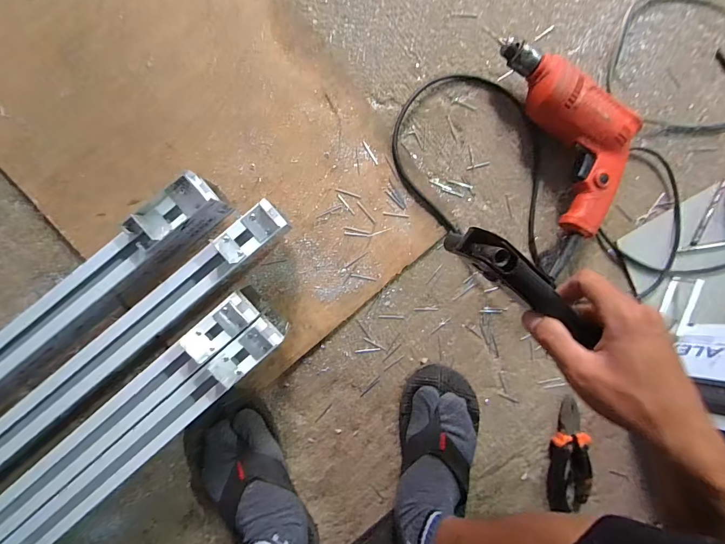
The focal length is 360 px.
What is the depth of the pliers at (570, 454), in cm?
54.1
